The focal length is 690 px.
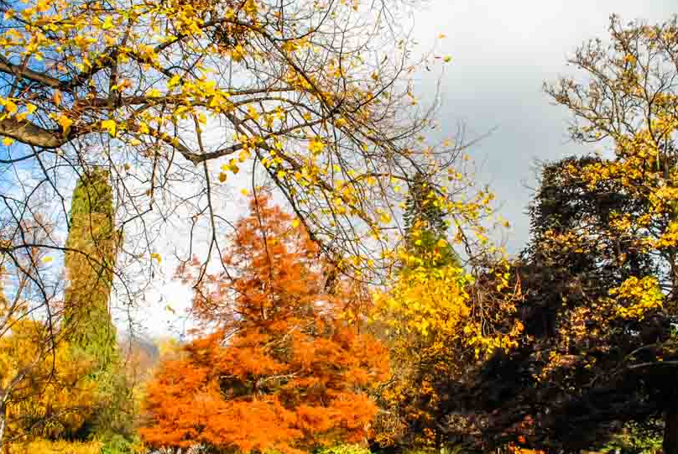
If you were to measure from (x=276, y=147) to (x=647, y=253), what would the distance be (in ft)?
51.7

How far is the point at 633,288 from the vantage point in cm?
1606

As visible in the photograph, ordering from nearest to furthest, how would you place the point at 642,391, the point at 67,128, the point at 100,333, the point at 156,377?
the point at 67,128 → the point at 156,377 → the point at 642,391 → the point at 100,333

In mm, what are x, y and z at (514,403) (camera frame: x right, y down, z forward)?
(5453, 5481, 21280)

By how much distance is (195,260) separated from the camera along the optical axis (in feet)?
28.3

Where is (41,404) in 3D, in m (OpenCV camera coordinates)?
(-11.43, 6.83, 25.80)

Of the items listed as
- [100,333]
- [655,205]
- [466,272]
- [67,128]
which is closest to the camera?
[67,128]

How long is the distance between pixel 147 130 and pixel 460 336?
17.8 metres

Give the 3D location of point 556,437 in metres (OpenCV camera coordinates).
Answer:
(6.94, 6.72, 21.83)

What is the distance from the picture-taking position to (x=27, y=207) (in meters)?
6.42

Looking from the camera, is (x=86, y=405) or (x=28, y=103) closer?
(x=28, y=103)

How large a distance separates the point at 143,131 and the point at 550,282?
61.7 feet

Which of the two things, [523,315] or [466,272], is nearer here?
[466,272]

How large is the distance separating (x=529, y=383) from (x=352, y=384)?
5867 millimetres

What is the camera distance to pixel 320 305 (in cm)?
1960

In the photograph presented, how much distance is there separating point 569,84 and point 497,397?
9.75m

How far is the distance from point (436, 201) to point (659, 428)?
95.9 feet

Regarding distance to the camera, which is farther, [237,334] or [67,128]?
[237,334]

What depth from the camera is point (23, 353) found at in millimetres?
25586

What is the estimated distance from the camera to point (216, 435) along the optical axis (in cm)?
1879

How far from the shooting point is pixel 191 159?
5926mm

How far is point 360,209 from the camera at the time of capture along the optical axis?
561cm

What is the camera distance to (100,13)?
17.2ft
